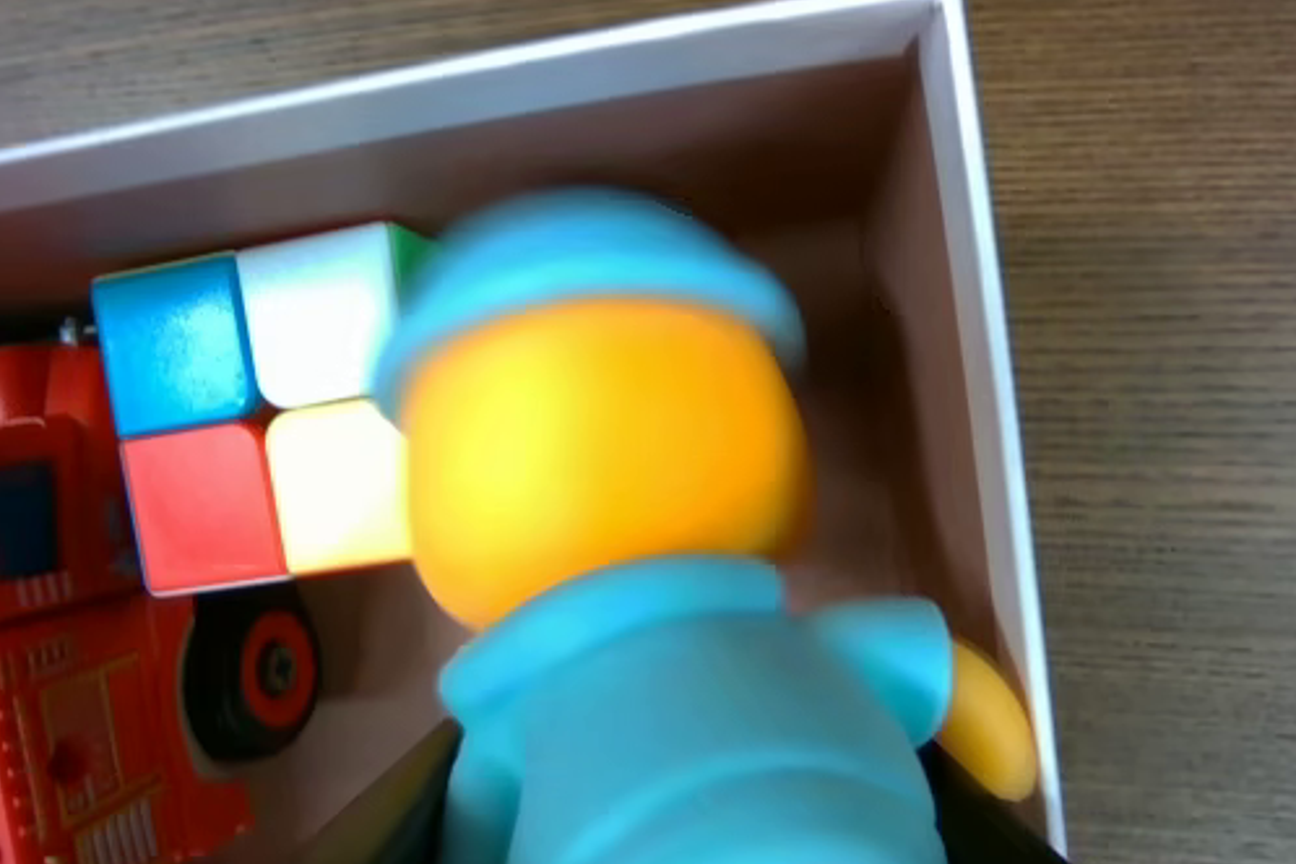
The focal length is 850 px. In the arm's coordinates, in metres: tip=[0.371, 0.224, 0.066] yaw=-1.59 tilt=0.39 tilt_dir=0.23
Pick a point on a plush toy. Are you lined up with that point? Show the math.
Plush toy: pixel (688, 774)
Where the gripper would land: (723, 604)
Gap right in the picture ≈ 0.004 m
Gap up in the picture ≈ 0.012 m, after correcting for the viewing angle (in raw pixels, the point is below the landing spot)
Picture right, in the arm's axes = (cos(yaw), sin(yaw)) = (cos(-1.59), sin(-1.59)) = (-0.019, -1.000)
Picture up, in the arm's axes = (-sin(yaw), cos(yaw)) = (1.000, -0.019)
Move = gap right × picture right + gap up × picture up = 0.004 × (-0.019, -1.000) + 0.012 × (1.000, -0.019) = (0.012, -0.004) m
Target = tip + move = (0.371, 0.224) + (0.012, -0.004) = (0.383, 0.220) m
Length of the move = √(0.012² + (-0.004)²) = 0.013 m
Lined up (within 0.02 m)? 0.013 < 0.02, so yes
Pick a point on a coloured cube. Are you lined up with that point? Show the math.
Coloured cube: pixel (318, 279)
Where the gripper would land: (723, 604)
Gap right in the picture ≈ -0.055 m
Gap up in the picture ≈ 0.058 m
Picture right, in the arm's axes = (cos(yaw), sin(yaw)) = (cos(-1.59), sin(-1.59)) = (-0.019, -1.000)
Picture up, in the arm's axes = (-sin(yaw), cos(yaw)) = (1.000, -0.019)
Move = gap right × picture right + gap up × picture up = -0.055 × (-0.019, -1.000) + 0.058 × (1.000, -0.019) = (0.059, 0.054) m
Target = tip + move = (0.371, 0.224) + (0.059, 0.054) = (0.430, 0.278) m
Length of the move = √(0.059² + 0.054²) = 0.080 m
Lined up (within 0.02 m)? 0.080 ≥ 0.02, so no
